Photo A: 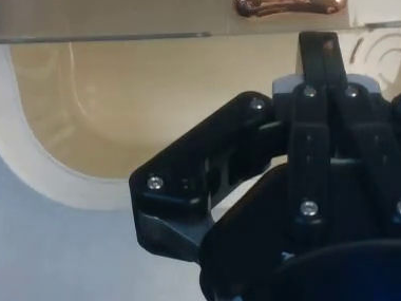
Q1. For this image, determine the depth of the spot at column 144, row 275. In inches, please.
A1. The spot at column 144, row 275 sits about 21.7 inches away.

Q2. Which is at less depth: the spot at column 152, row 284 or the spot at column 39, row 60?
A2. The spot at column 39, row 60 is nearer the lens.

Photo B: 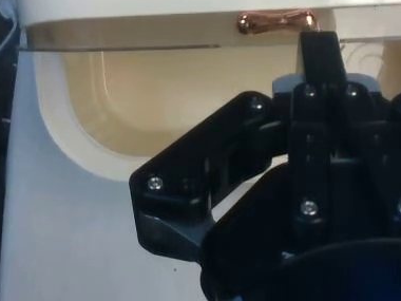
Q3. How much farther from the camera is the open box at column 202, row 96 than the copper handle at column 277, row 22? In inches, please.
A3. It's 11.0 inches farther away.

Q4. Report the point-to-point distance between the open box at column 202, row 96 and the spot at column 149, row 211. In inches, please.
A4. Looks like 18.8 inches.

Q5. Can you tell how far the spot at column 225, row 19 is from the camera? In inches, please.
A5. I'd estimate 13.9 inches.

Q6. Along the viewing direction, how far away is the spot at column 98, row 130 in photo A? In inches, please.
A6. Looks like 20.8 inches.

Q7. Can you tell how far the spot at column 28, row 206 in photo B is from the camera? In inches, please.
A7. 26.1 inches or so.

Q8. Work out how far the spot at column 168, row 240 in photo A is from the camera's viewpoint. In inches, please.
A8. The spot at column 168, row 240 in photo A sits about 6.4 inches away.

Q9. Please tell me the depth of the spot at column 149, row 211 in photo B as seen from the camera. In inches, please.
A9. About 6.2 inches.

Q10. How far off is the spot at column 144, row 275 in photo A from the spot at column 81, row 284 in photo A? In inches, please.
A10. That's roughly 2.2 inches.

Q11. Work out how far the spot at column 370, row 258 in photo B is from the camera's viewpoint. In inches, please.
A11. It's 4.7 inches away.

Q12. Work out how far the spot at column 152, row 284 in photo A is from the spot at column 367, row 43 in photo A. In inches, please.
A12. The distance is about 10.6 inches.

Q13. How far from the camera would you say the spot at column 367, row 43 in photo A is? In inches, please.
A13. It's about 20.0 inches away.

